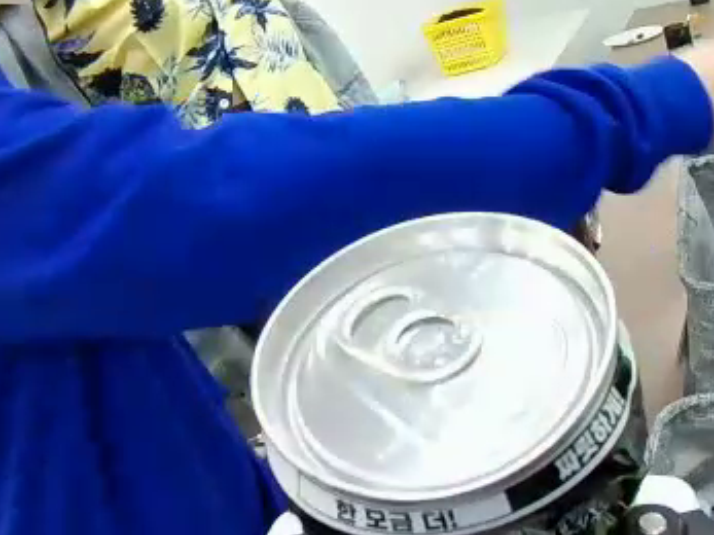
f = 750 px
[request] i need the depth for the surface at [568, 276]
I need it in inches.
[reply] 4.2 in from the camera.
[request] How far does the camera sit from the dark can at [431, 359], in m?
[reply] Roughly 0.102 m from the viewpoint.
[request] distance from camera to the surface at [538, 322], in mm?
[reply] 102 mm or so.
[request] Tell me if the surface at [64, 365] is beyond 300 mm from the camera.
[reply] Yes.
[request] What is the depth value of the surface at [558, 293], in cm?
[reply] 10.4 cm, roughly.
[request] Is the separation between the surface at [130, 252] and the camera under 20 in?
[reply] Yes.
